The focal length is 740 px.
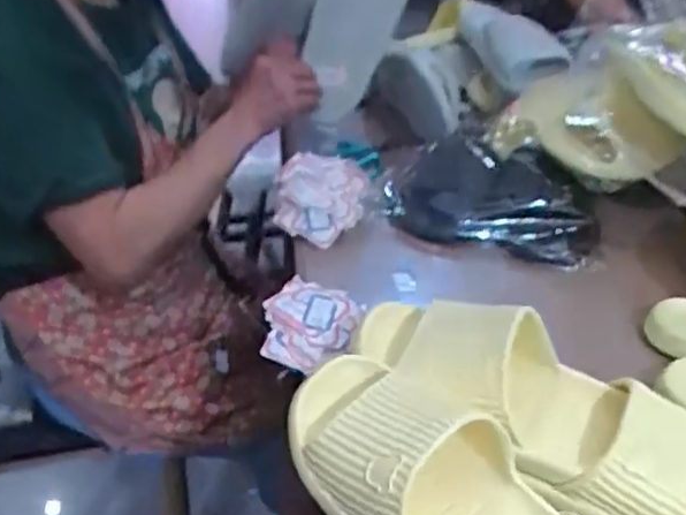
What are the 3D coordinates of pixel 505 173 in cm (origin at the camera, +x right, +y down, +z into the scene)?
(18.7, -9.5, 85.3)

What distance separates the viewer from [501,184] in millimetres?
847

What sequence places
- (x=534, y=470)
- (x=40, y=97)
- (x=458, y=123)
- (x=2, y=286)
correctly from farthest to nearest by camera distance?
1. (x=458, y=123)
2. (x=2, y=286)
3. (x=40, y=97)
4. (x=534, y=470)

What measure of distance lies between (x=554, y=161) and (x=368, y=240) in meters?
0.224

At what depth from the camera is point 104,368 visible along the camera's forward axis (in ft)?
3.082

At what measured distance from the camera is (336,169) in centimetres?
85.4

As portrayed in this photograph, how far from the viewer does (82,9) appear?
33.31 inches

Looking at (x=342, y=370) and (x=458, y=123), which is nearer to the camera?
(x=342, y=370)

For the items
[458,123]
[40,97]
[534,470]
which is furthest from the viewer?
[458,123]

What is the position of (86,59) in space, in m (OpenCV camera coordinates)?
(-0.273, -0.210, 0.814)

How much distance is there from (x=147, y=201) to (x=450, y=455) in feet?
1.600

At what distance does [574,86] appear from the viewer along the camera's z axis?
0.903m

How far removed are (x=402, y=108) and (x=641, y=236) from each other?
43.5cm

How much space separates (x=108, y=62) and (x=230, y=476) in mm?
842

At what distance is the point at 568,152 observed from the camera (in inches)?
32.14

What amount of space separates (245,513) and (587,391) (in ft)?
3.480

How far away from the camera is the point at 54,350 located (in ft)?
3.025

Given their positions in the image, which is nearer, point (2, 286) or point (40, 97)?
point (40, 97)

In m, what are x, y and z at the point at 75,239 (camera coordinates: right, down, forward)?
(-0.273, -0.018, 0.764)

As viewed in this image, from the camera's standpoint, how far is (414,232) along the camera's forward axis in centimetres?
83.9

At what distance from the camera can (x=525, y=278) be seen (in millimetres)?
798

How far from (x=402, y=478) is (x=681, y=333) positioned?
37.1 centimetres
